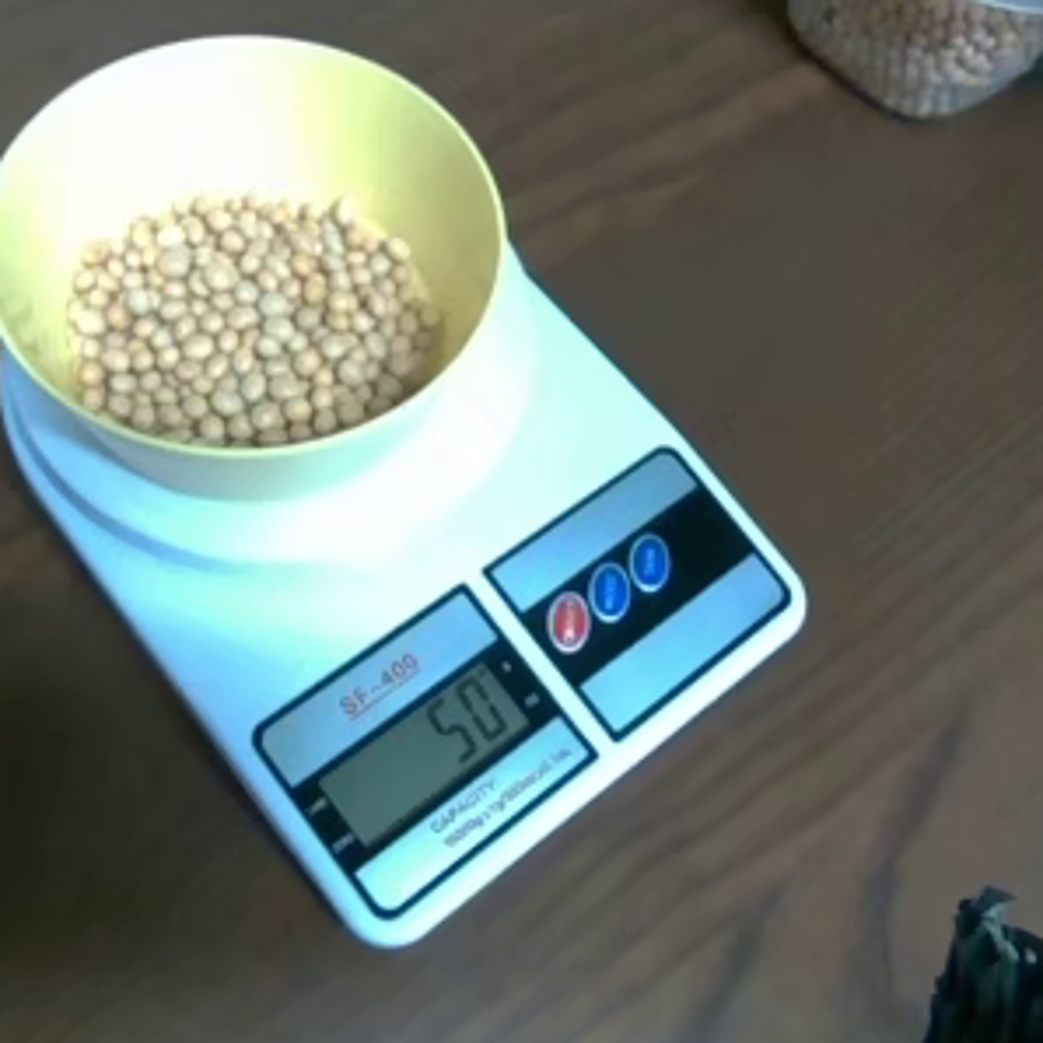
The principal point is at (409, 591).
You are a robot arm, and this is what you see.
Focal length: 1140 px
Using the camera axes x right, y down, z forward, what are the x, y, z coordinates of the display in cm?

(1.2, 3.3, 27.9)

